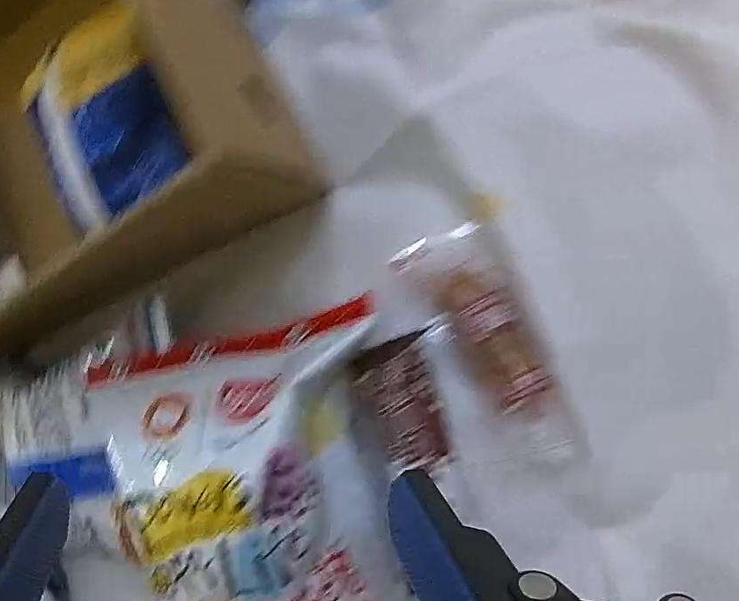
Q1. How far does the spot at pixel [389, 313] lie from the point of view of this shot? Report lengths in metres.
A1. 0.18 metres

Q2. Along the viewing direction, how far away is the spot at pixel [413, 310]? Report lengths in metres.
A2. 0.17 metres

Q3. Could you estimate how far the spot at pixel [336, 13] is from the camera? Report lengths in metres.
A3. 0.21 metres

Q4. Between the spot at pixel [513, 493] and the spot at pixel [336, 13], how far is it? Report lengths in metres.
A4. 0.19 metres

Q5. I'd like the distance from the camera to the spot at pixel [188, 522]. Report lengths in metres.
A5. 0.14 metres

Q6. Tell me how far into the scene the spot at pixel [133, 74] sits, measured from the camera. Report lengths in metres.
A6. 0.19 metres

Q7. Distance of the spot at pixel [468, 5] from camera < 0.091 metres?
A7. no

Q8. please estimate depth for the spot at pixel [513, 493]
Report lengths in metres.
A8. 0.15 metres

